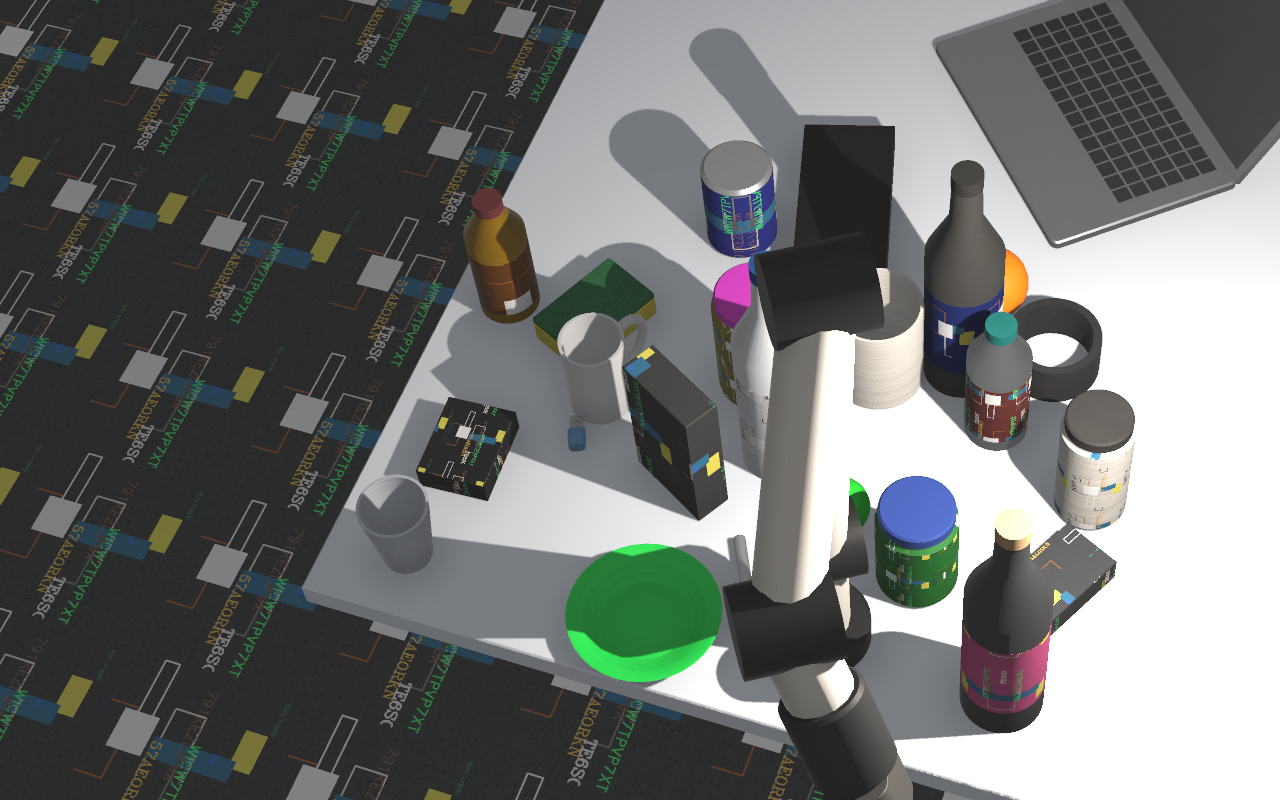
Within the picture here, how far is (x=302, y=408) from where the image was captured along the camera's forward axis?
3.360m

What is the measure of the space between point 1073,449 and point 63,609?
1657mm

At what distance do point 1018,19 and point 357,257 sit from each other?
130.3 cm

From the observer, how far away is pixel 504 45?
147.00 inches

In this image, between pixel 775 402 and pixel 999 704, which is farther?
pixel 999 704

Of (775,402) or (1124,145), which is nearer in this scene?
(775,402)

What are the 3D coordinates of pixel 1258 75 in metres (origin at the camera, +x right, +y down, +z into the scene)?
(0.638, -0.335, 2.370)

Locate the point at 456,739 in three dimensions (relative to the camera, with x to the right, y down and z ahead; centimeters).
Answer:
(-24.2, 44.8, 303.1)

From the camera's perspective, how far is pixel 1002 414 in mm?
2193

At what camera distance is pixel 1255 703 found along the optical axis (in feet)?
6.782

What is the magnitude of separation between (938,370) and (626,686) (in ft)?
1.450

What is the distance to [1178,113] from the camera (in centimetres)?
244.7

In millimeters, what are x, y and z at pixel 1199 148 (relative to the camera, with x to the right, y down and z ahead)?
(589, -265, 2418)

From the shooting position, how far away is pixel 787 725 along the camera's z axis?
5.502 feet

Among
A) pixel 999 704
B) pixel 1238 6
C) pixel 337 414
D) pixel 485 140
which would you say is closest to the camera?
pixel 999 704

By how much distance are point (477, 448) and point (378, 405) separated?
1103 mm

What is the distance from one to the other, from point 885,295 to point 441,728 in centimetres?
106.7

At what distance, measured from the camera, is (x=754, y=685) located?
6.974 feet

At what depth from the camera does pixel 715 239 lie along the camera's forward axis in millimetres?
2398

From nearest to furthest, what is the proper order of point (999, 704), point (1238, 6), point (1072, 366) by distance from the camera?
point (999, 704), point (1072, 366), point (1238, 6)

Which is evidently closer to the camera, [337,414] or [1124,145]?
[1124,145]

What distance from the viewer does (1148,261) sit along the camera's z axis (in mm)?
2357

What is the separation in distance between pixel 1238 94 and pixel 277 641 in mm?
1495
